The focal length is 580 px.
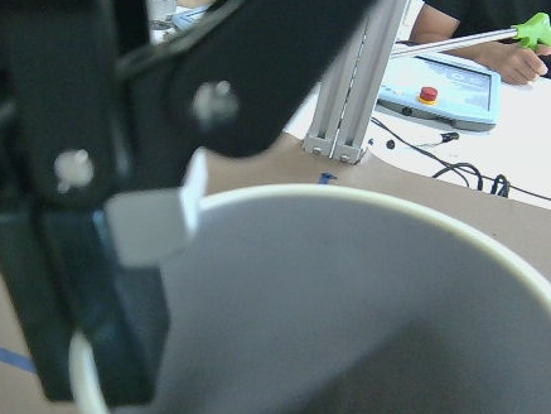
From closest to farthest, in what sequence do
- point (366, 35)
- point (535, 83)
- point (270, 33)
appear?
point (270, 33), point (366, 35), point (535, 83)

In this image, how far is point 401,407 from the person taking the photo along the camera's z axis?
0.502ft

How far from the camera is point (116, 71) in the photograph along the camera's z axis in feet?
0.283

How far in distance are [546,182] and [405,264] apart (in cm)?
88.1

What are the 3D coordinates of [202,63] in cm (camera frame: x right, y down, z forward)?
(-1.1, -2.1, 8.4)

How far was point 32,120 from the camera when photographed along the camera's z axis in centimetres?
8.6

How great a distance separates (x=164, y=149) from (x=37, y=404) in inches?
14.01

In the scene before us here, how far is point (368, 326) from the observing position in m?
0.152

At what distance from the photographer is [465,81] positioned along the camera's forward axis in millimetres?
1124

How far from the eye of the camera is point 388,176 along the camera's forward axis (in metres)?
0.681

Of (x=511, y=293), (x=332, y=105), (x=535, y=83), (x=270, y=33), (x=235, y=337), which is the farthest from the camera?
(x=535, y=83)

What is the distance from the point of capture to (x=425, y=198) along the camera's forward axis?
66.3 cm

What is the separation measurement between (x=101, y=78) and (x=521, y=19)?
57.34 inches

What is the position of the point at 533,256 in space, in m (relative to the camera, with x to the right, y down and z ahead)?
(0.261, 0.050, 0.614)

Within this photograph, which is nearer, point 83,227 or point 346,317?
point 83,227

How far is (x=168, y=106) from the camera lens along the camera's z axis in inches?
3.47

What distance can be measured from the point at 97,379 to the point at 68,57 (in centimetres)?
5.8

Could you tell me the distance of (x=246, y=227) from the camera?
5.59 inches

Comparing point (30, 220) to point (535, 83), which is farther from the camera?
point (535, 83)

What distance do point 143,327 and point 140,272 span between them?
1.1 cm

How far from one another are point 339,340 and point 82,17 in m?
0.106

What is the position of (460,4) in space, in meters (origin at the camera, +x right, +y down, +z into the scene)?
(0.434, -0.476, 1.400)

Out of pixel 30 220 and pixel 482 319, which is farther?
pixel 482 319
